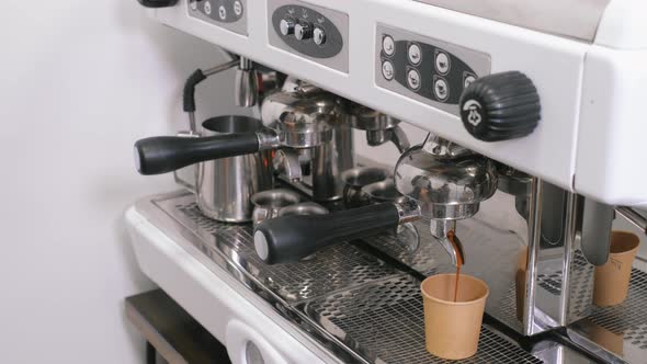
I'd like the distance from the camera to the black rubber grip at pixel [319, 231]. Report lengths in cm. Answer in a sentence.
In this image, the depth of the black rubber grip at pixel [319, 231] is roughly 117.0 centimetres.
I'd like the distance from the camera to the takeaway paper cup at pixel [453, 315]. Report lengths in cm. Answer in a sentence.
In this image, the depth of the takeaway paper cup at pixel [453, 315] is roughly 116.7 centimetres.
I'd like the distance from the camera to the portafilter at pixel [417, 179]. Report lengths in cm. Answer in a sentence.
In this image, the depth of the portafilter at pixel [417, 179] is roughly 117.4 centimetres.
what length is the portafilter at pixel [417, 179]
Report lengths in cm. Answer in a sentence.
Taking its longest dimension, the portafilter at pixel [417, 179] measures about 21.6 centimetres.
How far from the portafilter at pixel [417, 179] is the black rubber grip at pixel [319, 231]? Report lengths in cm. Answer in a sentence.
As the crow flies, the black rubber grip at pixel [319, 231] to the portafilter at pixel [417, 179] is 9.5 centimetres.
